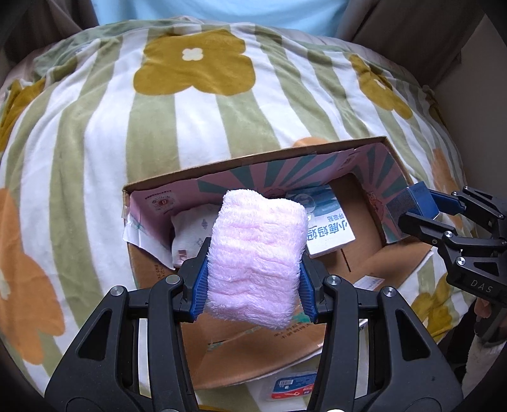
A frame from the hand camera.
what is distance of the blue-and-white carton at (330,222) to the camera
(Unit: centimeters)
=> Approximately 22.1 centimeters.
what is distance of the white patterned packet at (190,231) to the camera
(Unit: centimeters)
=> Approximately 18.2 centimeters.
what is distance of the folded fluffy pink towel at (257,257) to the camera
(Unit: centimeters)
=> Approximately 9.1 centimeters.
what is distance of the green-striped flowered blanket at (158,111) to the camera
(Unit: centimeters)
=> Approximately 24.7 centimeters.
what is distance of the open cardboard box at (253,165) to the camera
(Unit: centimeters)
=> Approximately 17.0 centimeters.
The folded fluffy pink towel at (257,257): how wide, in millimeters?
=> Approximately 46 millimeters.
